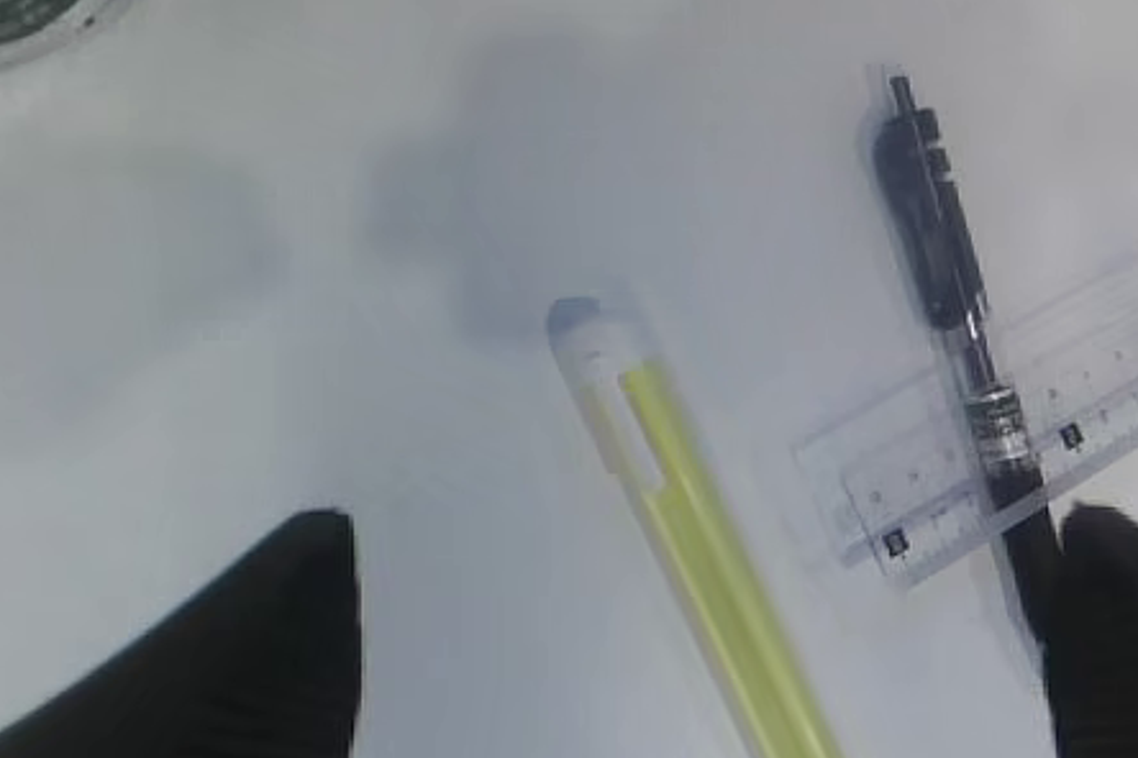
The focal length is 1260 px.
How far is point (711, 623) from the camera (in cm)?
25.8
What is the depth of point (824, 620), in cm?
26.9
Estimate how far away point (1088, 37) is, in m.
0.31
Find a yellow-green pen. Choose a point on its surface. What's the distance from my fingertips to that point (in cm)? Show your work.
Where the fingertips would meet: pixel (706, 599), depth ≈ 12.0 cm
Yellow-green pen: pixel (716, 610), depth ≈ 25.8 cm
Ahead = object depth − fingertip depth = 25.8 − 12.0 = 13.8 cm
Right of the fingertips ≈ 0.5 cm
Down from the fingertips ≈ 3.8 cm
Total distance = √(ahead² + right² + down²) = √(13.8² + 0.5² + 3.8²) = 14.3 cm
